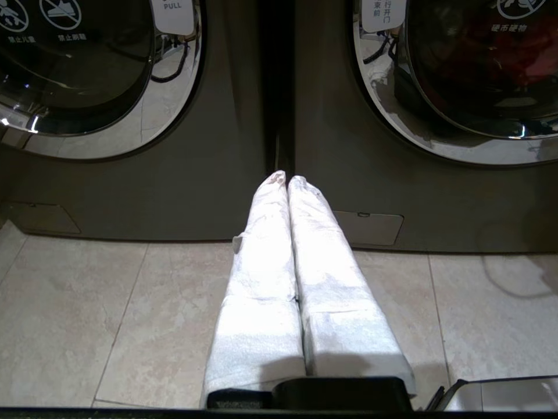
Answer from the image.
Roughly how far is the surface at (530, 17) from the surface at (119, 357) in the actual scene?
approx. 894 millimeters

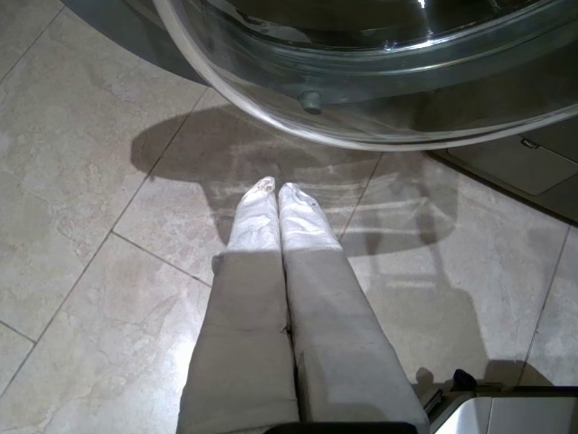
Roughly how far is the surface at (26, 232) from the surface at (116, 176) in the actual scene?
approx. 177 millimeters

